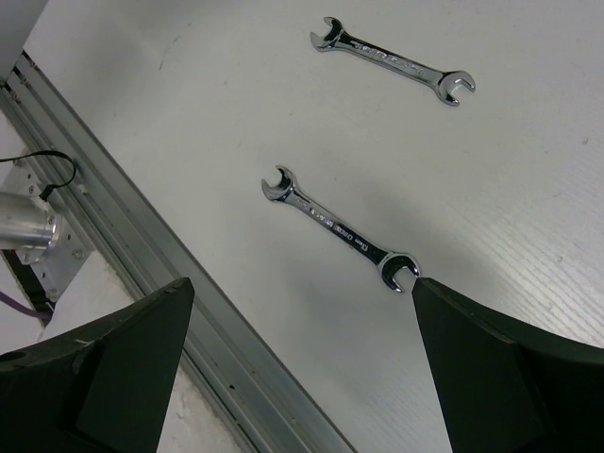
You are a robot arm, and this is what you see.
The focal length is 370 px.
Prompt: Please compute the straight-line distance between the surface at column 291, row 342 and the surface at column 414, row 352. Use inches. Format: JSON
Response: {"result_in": 3.9}

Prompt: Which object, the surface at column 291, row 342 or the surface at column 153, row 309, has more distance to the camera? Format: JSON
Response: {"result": "surface at column 291, row 342"}

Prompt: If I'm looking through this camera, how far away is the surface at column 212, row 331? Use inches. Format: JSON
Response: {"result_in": 13.5}

